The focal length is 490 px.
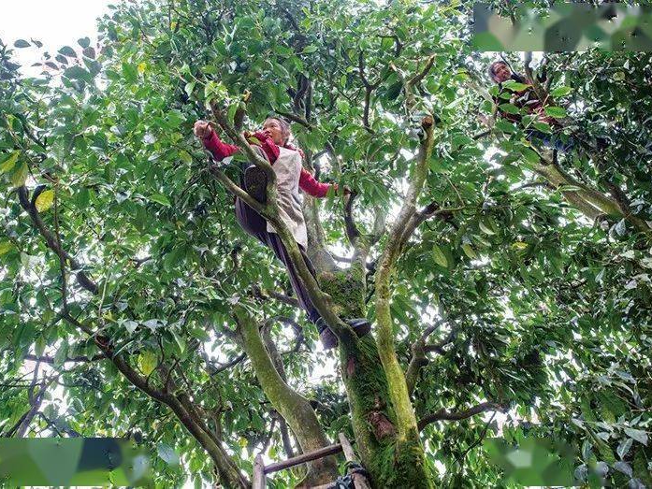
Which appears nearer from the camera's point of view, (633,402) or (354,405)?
(633,402)

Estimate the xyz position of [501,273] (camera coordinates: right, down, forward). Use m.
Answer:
(1.14, 0.19, 3.17)

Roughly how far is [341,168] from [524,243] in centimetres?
118

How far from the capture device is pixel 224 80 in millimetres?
2702

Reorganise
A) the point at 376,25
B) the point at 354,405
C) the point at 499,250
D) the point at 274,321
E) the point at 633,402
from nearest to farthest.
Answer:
the point at 633,402
the point at 354,405
the point at 499,250
the point at 376,25
the point at 274,321

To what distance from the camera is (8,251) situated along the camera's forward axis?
5.96 feet

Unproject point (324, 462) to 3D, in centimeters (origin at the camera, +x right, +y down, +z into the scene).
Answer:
(-1, 113, 253)

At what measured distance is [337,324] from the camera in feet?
7.38

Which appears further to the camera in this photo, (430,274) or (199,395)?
(199,395)

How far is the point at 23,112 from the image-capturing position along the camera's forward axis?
1.83 meters

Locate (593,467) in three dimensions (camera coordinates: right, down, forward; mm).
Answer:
(786, 657, 1433)

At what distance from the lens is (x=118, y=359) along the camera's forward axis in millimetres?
1967

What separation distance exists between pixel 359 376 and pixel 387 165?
1.17m

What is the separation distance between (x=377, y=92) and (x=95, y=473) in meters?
2.45

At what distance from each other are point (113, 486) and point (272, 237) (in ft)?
5.09

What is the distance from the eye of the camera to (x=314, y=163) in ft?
12.8

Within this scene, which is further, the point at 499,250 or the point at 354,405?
the point at 499,250

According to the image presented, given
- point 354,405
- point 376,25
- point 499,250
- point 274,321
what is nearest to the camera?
point 354,405

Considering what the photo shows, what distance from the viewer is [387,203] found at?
9.48 feet

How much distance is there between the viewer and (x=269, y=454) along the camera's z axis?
403 centimetres

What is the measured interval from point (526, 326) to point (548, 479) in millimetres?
1704

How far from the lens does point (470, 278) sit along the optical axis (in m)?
3.07

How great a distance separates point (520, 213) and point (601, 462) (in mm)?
1240
